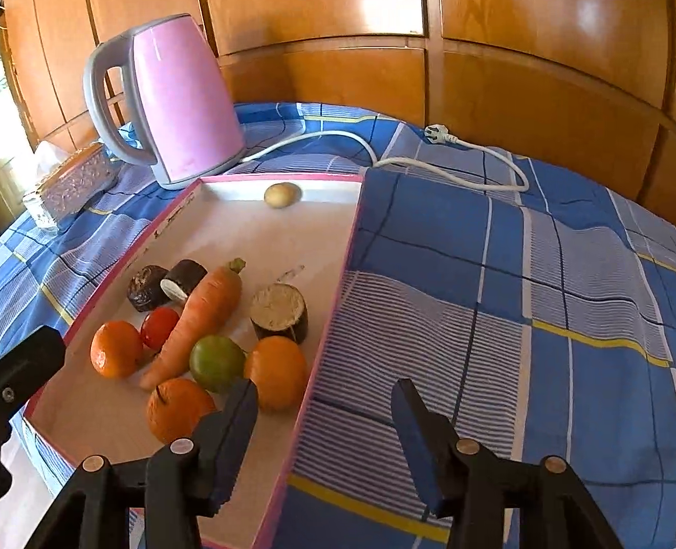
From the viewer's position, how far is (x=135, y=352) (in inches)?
6.67

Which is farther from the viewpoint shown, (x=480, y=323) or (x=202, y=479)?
(x=480, y=323)

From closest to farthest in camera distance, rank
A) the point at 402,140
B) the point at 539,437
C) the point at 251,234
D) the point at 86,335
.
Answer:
the point at 539,437 < the point at 86,335 < the point at 251,234 < the point at 402,140

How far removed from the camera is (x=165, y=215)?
0.904 ft

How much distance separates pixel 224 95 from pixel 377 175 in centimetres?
24.2

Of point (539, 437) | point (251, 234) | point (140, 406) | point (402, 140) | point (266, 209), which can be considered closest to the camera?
point (539, 437)

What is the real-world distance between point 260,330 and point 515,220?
25.4 cm

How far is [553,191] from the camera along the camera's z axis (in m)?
0.33

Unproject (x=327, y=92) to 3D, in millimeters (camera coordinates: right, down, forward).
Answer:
(-13, -299, 455)

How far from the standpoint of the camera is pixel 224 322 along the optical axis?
19.8 cm

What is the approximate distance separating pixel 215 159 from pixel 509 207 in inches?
14.06

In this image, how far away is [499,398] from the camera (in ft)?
0.52

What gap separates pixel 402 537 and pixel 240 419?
102 mm

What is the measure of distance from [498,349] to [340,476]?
128 millimetres

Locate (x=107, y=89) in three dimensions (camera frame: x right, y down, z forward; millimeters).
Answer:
(-594, -511, 555)

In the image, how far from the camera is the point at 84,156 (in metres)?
0.40

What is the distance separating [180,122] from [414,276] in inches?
13.03

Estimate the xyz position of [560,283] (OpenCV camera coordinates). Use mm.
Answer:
(193, 4, 223)

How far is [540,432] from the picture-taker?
139 millimetres

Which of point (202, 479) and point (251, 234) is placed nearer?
point (202, 479)

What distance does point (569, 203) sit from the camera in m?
0.30

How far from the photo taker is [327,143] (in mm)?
415

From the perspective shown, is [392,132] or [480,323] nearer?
[480,323]
